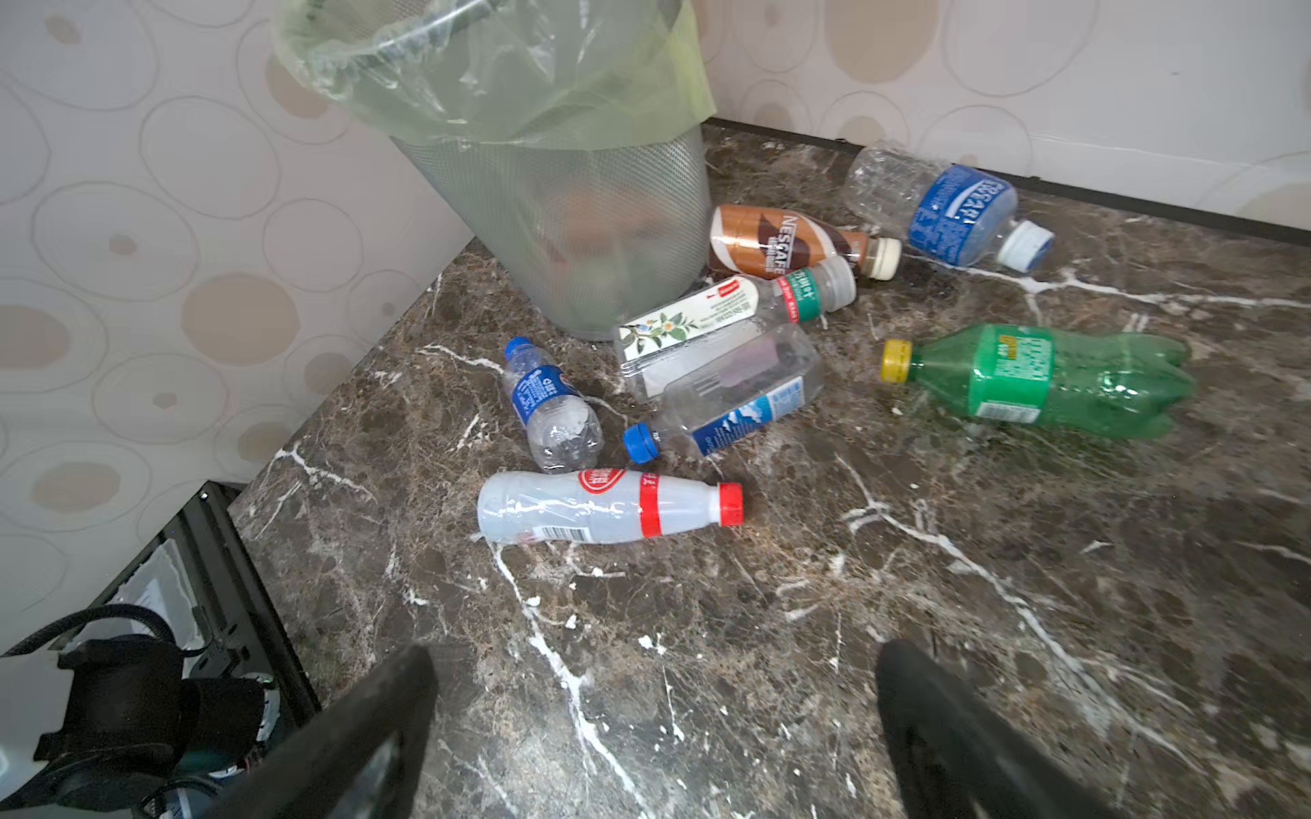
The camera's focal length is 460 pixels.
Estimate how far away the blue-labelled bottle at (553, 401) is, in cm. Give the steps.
Physical size ≈ 5.4 cm
Opposite edges: (519, 417), (578, 391)
Size in the image = √((578 − 519)² + (417 − 391)²) = 64 px
Depth = focal length × physical size / size in the image = 460 × 5.4 / 64 = 38.8 cm
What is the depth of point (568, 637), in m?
0.36
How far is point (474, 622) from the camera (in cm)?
38.4
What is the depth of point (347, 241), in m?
0.58
